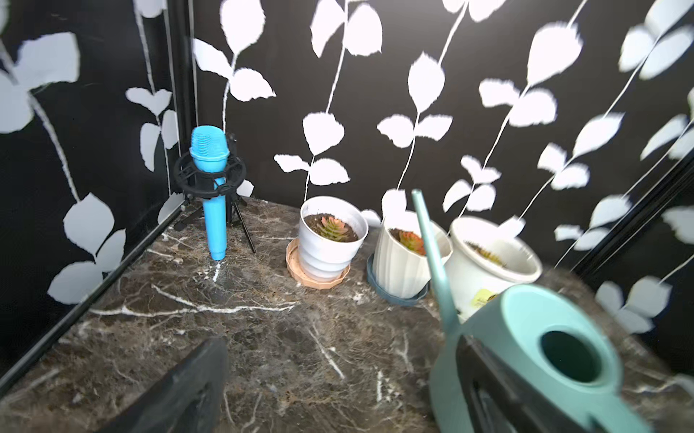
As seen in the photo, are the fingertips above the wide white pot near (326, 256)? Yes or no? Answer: no
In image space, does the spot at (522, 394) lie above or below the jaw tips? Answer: below
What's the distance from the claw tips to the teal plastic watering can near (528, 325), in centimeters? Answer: 20.3 cm
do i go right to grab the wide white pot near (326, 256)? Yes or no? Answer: no
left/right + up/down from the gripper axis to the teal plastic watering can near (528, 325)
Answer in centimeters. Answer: right 16.2 cm, then down 9.0 cm
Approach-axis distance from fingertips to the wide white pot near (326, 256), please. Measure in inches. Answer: 10.9 in
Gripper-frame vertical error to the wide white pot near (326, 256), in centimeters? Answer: down 16.7 cm
